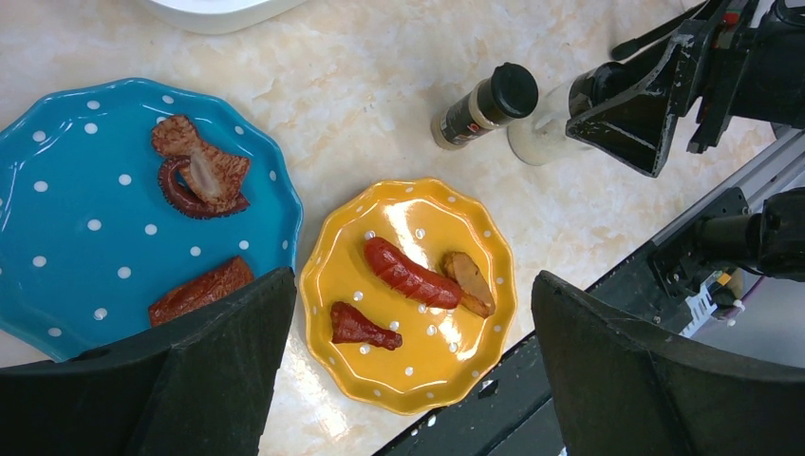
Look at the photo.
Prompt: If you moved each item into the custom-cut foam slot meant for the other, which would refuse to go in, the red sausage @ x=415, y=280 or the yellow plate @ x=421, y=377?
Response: The yellow plate.

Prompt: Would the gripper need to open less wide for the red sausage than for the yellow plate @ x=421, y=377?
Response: Yes.

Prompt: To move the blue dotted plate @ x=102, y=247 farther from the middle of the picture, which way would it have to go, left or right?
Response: Left.

